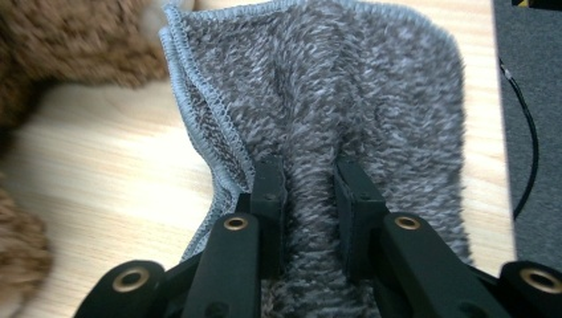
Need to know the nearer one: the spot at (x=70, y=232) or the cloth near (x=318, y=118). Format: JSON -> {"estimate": "cloth near (x=318, y=118)"}
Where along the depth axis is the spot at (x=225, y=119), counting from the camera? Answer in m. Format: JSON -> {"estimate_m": 0.097}
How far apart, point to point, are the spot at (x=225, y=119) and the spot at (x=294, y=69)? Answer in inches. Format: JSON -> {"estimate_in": 1.2}
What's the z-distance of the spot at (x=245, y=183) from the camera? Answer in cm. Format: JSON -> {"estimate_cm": 9.5}
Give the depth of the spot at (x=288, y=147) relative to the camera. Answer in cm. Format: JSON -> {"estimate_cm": 9.3}
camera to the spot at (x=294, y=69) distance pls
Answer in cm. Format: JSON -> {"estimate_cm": 10.0}
